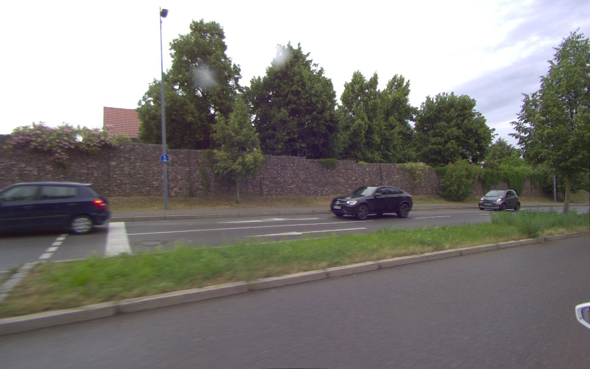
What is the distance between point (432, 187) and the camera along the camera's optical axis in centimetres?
3093

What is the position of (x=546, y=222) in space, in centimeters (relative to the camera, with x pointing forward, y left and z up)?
(1065, -876, -121)

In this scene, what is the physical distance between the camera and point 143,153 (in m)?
17.5

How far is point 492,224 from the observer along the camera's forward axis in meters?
10.6

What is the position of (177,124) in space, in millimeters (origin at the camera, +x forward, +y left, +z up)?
(22090, 8735, 4400)

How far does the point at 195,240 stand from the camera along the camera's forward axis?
8139 mm

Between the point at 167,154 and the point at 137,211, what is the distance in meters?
3.76

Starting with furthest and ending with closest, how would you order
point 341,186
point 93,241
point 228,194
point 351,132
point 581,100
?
point 351,132
point 341,186
point 228,194
point 581,100
point 93,241

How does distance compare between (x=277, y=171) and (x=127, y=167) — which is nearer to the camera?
(x=127, y=167)

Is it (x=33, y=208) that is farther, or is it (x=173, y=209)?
(x=173, y=209)

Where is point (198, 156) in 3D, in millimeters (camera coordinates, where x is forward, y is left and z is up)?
(19153, 6223, 1808)

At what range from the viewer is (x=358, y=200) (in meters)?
14.4

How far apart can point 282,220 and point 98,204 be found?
642 cm

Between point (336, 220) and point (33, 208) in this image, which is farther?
point (336, 220)

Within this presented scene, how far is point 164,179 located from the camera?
15720 mm

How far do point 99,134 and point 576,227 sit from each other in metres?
21.4

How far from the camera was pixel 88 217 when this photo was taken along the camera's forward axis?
8863mm

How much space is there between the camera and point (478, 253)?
6932 mm

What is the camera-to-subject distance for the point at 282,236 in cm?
784

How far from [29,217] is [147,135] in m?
14.9

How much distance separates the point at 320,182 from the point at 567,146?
15.1 metres

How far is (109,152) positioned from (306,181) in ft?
42.9

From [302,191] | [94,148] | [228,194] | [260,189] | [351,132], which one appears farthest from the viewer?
[351,132]
